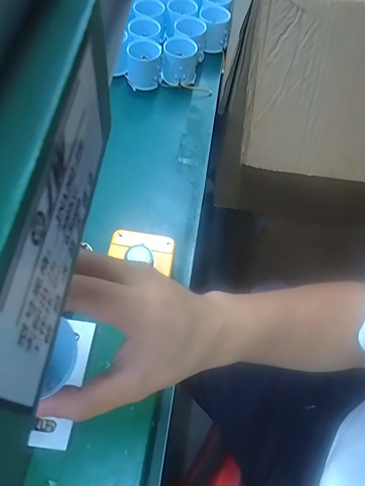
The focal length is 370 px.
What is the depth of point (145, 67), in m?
0.542
